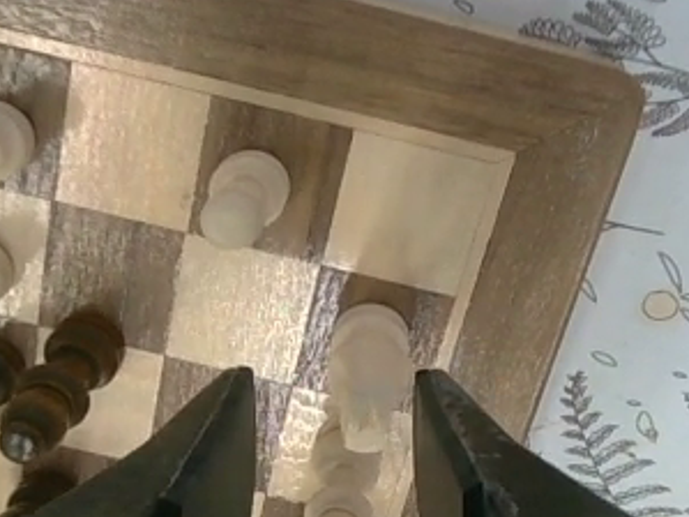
the surface at 353,58 vs the surface at 231,393 depth delta - 47 millimeters
the surface at 627,310 distance from viewpoint - 222 millimeters
the surface at 379,139 depth estimate - 185 millimeters
less depth (the surface at 464,485 vs the surface at 404,42) - The surface at 464,485
direct distance the surface at 464,485–the surface at 33,252 - 133 millimeters
the surface at 33,252 depth - 199 millimeters
